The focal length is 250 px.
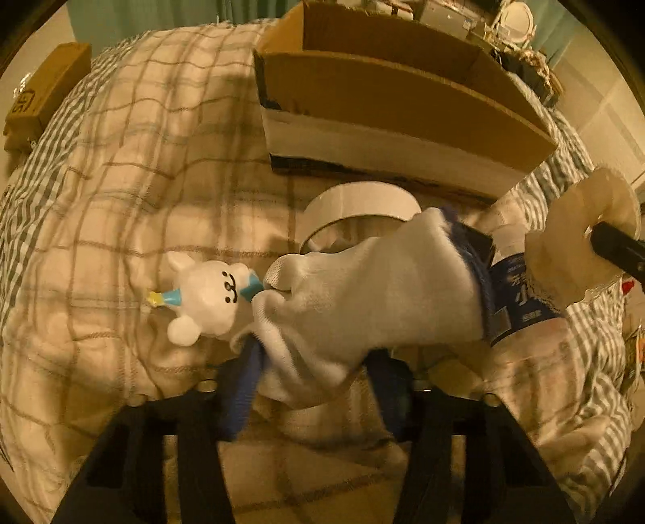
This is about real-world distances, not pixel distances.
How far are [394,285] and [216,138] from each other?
0.208 metres

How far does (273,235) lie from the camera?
0.172m

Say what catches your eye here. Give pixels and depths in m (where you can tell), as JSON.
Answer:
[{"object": "white sock", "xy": [374, 298], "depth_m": 0.089}, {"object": "bottle", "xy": [520, 298]}, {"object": "white plush toy", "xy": [205, 298], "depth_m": 0.114}, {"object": "plaid blanket", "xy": [120, 201], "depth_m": 0.154}, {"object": "tape roll", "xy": [358, 201], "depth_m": 0.124}]

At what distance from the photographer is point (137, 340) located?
0.148 metres

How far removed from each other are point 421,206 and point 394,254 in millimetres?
130

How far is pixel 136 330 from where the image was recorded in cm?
15.0

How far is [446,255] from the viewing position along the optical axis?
77 mm

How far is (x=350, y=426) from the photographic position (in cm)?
13.0

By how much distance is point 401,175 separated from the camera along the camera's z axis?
0.169 m

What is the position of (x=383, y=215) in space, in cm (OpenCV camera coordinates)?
(3.5, -3.0, 11.9)

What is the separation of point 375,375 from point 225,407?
5.4cm

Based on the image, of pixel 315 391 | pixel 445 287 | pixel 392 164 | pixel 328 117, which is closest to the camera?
pixel 445 287

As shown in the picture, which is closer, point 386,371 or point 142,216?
point 386,371

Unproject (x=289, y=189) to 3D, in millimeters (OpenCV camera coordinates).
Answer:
(-19, -66, 185)

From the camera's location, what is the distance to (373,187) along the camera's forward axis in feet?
0.416

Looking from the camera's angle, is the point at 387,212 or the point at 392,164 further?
the point at 392,164

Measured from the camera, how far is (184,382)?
136 mm

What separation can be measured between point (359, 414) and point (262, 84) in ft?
0.666
